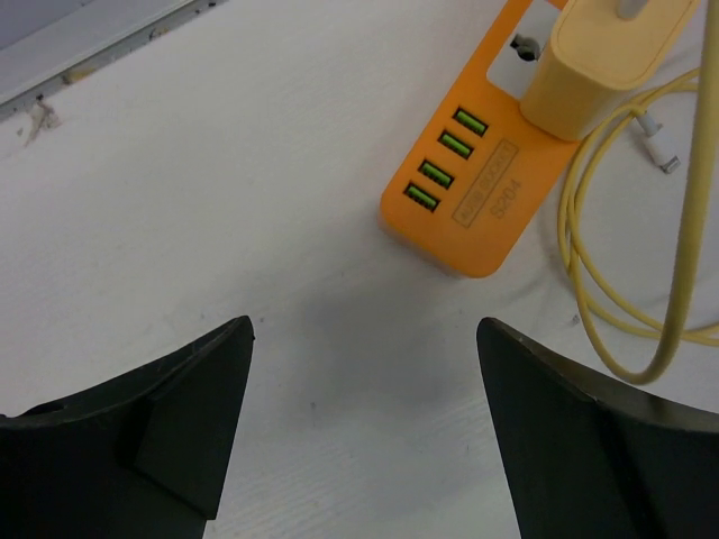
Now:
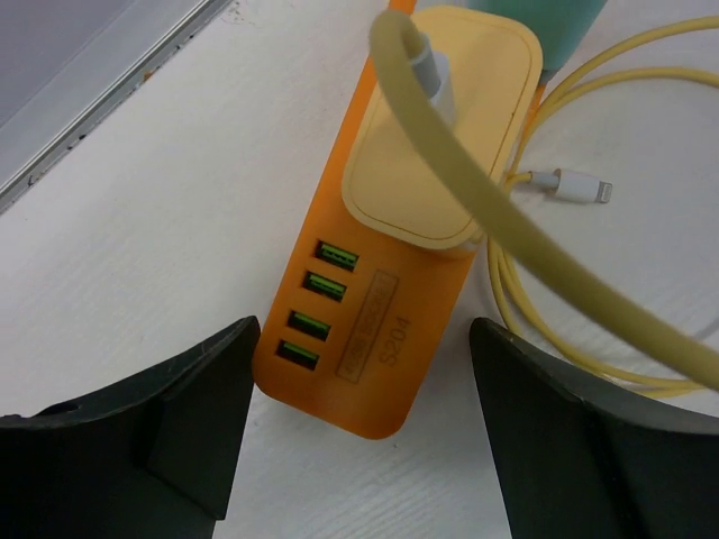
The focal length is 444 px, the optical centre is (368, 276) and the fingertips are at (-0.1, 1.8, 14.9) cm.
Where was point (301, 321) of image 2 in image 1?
[430, 170]
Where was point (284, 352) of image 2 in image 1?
[410, 193]
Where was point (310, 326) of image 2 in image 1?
[437, 175]
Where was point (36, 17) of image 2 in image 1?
out of view
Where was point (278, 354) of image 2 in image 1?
[405, 193]
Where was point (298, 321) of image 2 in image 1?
[427, 170]
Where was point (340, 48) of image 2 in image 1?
out of view
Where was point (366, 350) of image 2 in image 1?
[481, 202]
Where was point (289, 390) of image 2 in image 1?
[409, 225]
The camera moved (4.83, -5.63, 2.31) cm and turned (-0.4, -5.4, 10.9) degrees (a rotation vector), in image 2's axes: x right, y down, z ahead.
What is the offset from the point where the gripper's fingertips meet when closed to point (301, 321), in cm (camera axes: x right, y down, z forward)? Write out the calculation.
Match in image 1: (430, 170)
Lens distortion: small
Without the rotation = (430, 170) rotated by (0.4, 5.4, -10.9) degrees = (451, 151)
Disparity in y = 151 − 321 = -170 px
Pixels from centre = 151 − 276 = -125 px
Depth = (focal length × move down − pixels from centre × move ahead) / disparity = (444 × (-5.63) − (-125) × 2.31) / (-170) = (-2499.72 − (-288.75)) / (-170) = -2210.97 / (-170) = 13.0 cm
Right of the camera = (x − centre x) × depth / focal length = (301 − 368) × 13.0 / 444 = -2.0 cm
Down from the camera = (y − centre y) × depth / focal length = (321 − 276) × 13.0 / 444 = 1.3 cm
Offset = (right, down, depth) − fingertips = (-2.0, 1.3, 13.0) − (-0.1, 1.8, 14.9) = (-1.9, -0.5, -1.9) cm
Would the fingertips close on that exact spot? maybe
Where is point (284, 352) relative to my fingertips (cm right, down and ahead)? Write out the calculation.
Match in image 1: (410, 193)
Lens distortion: small
Without the rotation = (410, 193) rotated by (0.4, 5.4, -10.9) degrees = (435, 178)
Disparity in y = 178 − 352 = -174 px
Pixels from centre = 178 − 276 = -98 px
Depth = (focal length × move down − pixels from centre × move ahead) / disparity = (444 × (-5.63) − (-98) × 2.31) / (-174) = (-2499.72 − (-226.38)) / (-174) = -2273.34 / (-174) = 13.1 cm
Right of the camera = (x − centre x) × depth / focal length = (284 − 368) × 13.1 / 444 = -2.5 cm
Down from the camera = (y − centre y) × depth / focal length = (352 − 276) × 13.1 / 444 = 2.2 cm
Offset = (right, down, depth) − fingertips = (-2.5, 2.2, 13.1) − (-0.1, 1.8, 14.9) = (-2.4, 0.4, -1.8) cm
Would the fingertips close on that exact spot? maybe
